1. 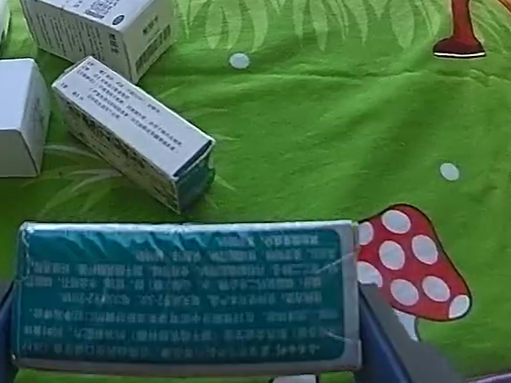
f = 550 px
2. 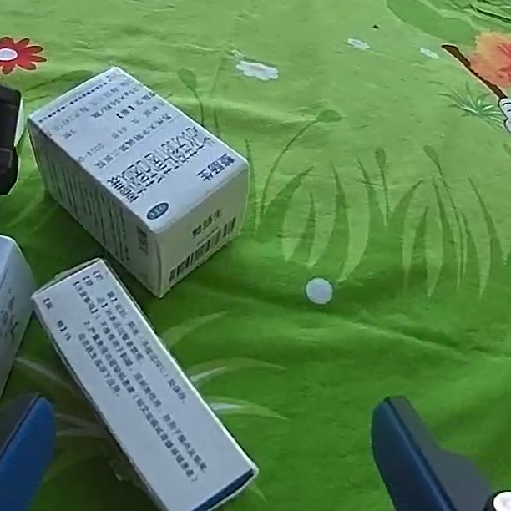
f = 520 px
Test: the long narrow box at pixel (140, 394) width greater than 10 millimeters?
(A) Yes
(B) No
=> A
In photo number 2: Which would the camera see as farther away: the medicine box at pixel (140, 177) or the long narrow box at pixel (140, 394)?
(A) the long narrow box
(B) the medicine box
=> B
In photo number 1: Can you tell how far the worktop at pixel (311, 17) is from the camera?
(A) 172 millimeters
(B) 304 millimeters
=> B
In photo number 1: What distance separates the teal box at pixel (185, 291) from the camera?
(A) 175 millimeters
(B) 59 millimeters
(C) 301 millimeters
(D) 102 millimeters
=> D
